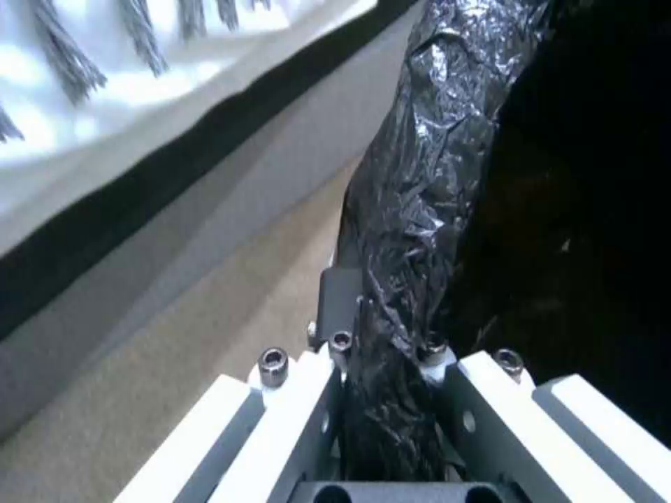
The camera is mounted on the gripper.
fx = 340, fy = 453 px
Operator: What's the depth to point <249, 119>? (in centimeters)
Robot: 45.0
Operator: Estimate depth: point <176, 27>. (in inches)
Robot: 10.2
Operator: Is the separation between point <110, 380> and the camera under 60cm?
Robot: yes
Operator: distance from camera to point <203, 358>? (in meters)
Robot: 0.487
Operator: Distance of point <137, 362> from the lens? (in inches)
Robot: 18.7
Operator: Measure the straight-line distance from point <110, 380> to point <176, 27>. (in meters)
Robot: 0.373
